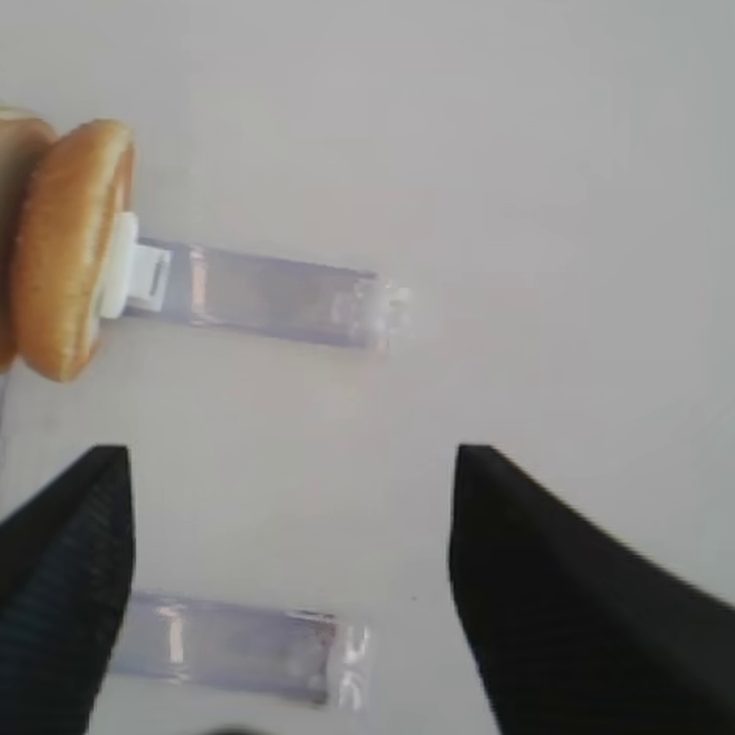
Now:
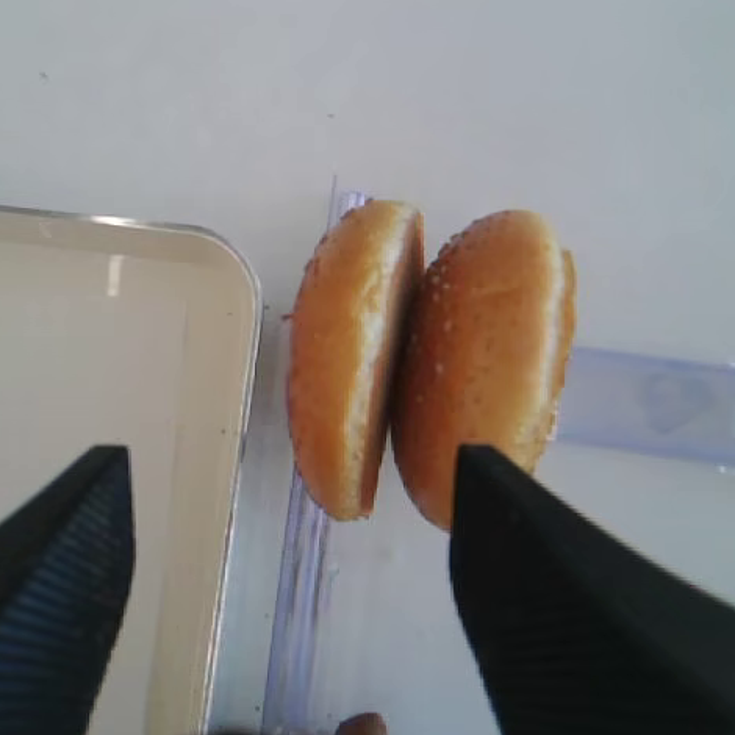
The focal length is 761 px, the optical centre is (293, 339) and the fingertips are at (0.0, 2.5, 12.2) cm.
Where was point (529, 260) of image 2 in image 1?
[86, 154]
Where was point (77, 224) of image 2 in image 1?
out of view
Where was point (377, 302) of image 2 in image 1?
out of view
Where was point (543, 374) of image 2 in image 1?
[88, 241]
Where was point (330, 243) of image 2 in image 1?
out of view
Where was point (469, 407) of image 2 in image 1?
[34, 268]
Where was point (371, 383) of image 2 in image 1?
out of view
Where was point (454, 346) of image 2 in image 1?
[29, 221]
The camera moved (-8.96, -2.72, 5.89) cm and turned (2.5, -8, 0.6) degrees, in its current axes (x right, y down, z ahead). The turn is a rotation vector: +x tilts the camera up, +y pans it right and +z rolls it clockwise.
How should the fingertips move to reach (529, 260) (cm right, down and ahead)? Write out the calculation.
In image 1: (86, 154)
Lens distortion: small
Without the rotation = (86, 154) rotated by (-2.5, 8, -0.6) degrees = (196, 195)
Parallax in x = 196 − 529 = -333 px
Pixels from centre = 196 − 293 = -97 px
Depth = (focal length × move right − pixels from centre × move ahead) ÷ parallax = (761 × (-8.96) − (-97) × 5.89) ÷ (-333) = (-6818.56 − (-571.33)) ÷ (-333) = -6247.23 ÷ (-333) = 18.8 cm
Right of the camera = (x − centre x) × depth ÷ focal length = (529 − 293) × 18.8 ÷ 761 = 5.8 cm
Down from the camera = (y − centre y) × depth ÷ focal length = (260 − 339) × 18.8 ÷ 761 = -2.0 cm
Offset = (right, down, depth) − fingertips = (5.8, -2.0, 18.8) − (0.0, 2.5, 12.2) = (5.8, -4.5, 6.6) cm
Would the fingertips close on that exact spot? no
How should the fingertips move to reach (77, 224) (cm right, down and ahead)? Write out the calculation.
In image 1: out of view, so can't triangulate
Estimated depth ≈ 28.0 cm
Right of the camera = (x − centre x) × depth ÷ focal length = (77 − 293) × 28.0 ÷ 761 = -7.9 cm
Down from the camera = (y − centre y) × depth ÷ focal length = (224 − 339) × 28.0 ÷ 761 = -4.2 cm
Offset = (right, down, depth) − fingertips = (-7.9, -4.2, 28.0) − (0.0, 2.5, 12.2) = (-7.9, -6.7, 15.8) cm
Would the fingertips close on that exact spot? no
